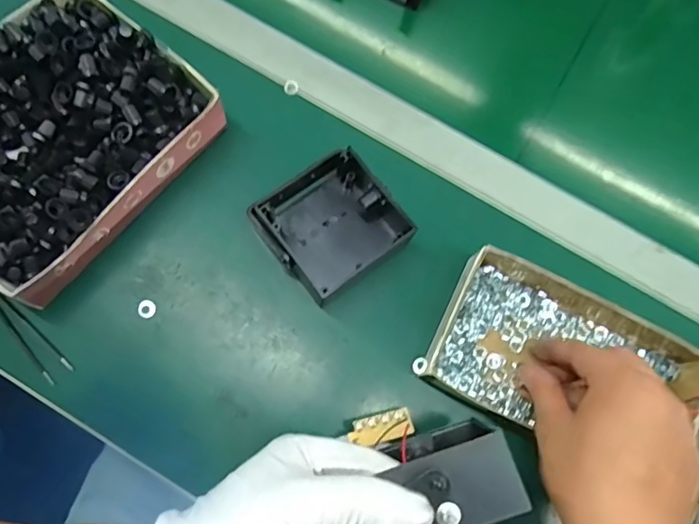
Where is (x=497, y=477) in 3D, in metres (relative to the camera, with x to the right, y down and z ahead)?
(0.073, 0.107, 0.263)

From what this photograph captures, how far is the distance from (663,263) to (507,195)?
132mm

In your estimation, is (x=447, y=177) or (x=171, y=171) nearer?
(x=171, y=171)

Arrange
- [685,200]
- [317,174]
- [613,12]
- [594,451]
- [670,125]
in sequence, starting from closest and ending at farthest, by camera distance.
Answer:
[594,451]
[317,174]
[613,12]
[670,125]
[685,200]

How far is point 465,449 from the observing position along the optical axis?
0.870ft

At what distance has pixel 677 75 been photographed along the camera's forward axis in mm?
685

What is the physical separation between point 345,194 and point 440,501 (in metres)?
0.232

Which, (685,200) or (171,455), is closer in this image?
(171,455)

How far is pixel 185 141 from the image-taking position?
1.232 feet

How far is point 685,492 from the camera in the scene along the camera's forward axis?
0.956 ft

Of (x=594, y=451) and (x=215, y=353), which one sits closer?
(x=594, y=451)

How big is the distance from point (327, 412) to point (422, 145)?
0.228m

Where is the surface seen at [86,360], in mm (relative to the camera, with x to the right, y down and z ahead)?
(-184, 69, 363)

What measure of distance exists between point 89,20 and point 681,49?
0.653 meters

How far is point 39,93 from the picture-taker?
0.373m

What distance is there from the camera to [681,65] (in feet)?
2.191

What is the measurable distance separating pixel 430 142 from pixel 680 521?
0.996ft

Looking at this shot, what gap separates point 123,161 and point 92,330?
0.398ft

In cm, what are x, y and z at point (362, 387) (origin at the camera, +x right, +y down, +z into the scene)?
(0.9, 9.0, 37.8)

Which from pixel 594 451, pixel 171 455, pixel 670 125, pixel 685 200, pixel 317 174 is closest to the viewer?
pixel 594 451

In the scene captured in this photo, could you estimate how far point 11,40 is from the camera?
36.6cm

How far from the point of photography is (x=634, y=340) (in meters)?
0.399

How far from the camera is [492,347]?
39.2 cm
